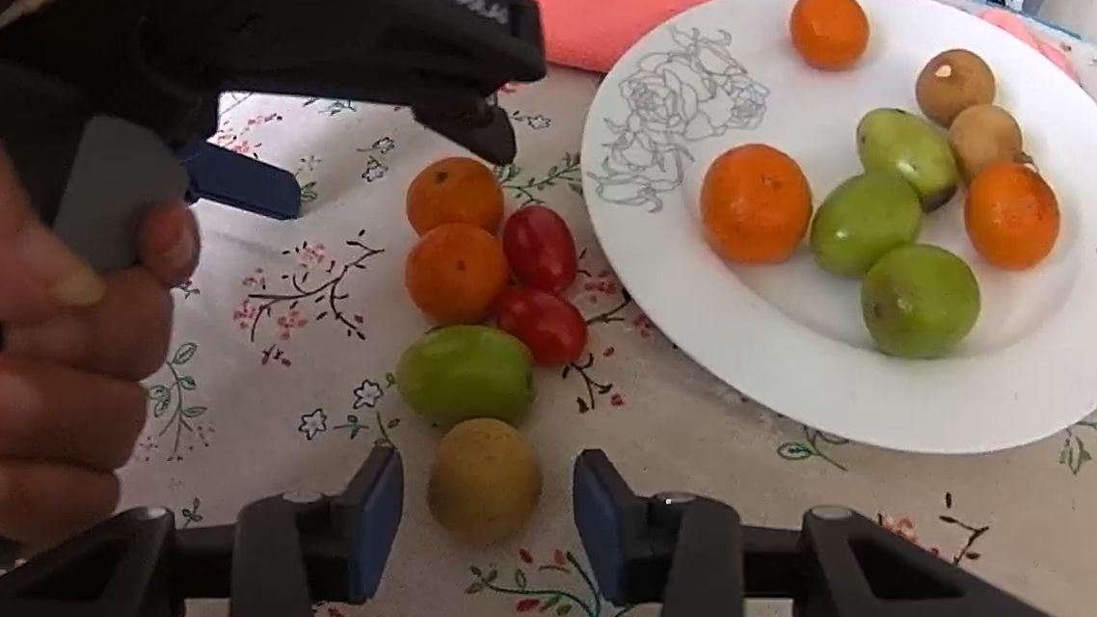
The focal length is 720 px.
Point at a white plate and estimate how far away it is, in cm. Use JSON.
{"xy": [1072, 380], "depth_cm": 14.4}
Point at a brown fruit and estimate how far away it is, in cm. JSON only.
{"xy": [485, 492], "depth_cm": 16.4}
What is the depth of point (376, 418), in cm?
20.4
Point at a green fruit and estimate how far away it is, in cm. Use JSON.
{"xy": [466, 373], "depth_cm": 18.0}
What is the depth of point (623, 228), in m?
0.205
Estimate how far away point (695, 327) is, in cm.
18.1
